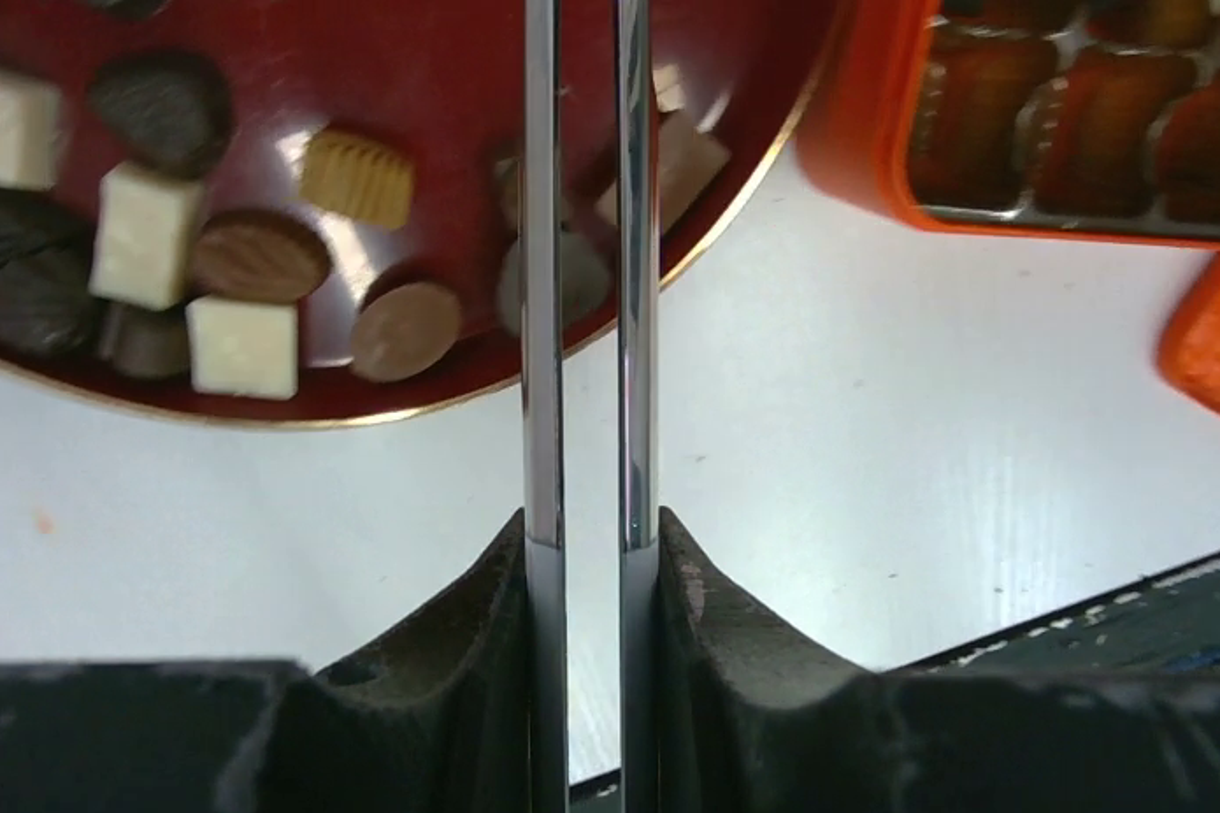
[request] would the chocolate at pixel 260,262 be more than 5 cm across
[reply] No.
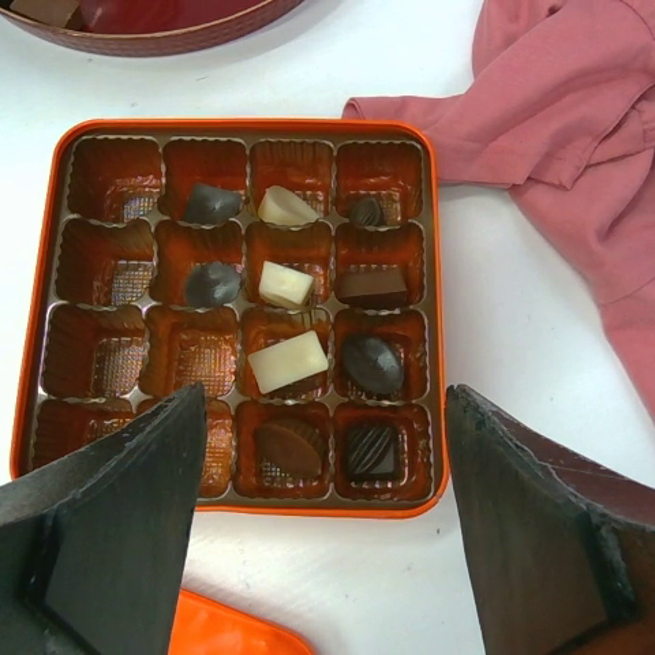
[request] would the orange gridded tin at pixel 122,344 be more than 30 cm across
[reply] No.
